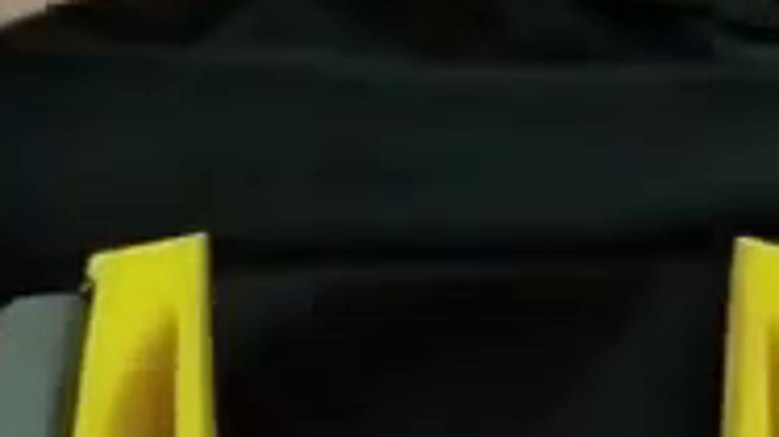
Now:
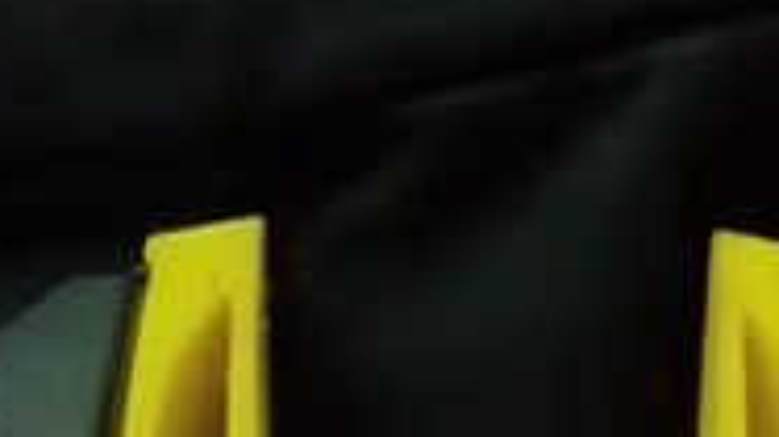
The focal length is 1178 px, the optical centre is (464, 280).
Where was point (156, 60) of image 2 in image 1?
[256, 232]
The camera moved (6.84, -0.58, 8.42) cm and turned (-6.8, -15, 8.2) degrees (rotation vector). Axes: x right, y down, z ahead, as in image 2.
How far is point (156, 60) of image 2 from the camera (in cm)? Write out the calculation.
In image 1: (256, 232)
Lens distortion: too large to triangulate
Depth ≈ 18.2 cm
